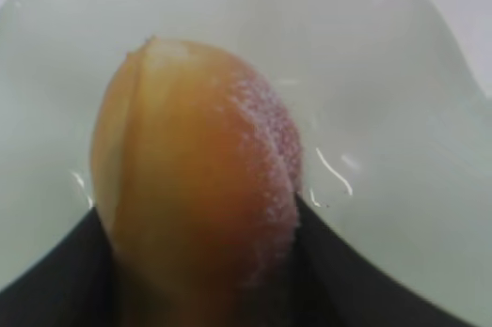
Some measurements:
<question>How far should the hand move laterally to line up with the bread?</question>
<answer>Measured left/right from the fingertips, the bread sits 3 mm to the right.</answer>
